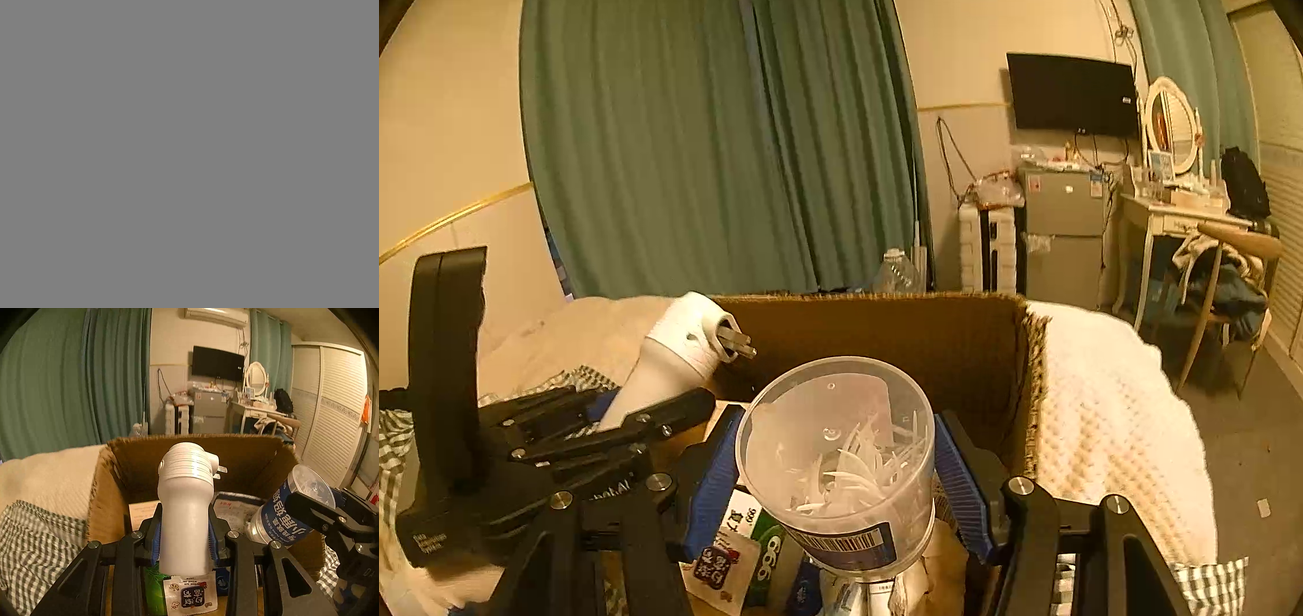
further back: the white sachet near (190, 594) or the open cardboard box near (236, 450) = open cardboard box
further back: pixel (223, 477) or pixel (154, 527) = pixel (223, 477)
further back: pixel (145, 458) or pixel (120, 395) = pixel (120, 395)
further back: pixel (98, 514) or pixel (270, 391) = pixel (270, 391)
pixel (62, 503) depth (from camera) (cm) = 22.3
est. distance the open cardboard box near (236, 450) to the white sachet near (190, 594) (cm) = 20.0
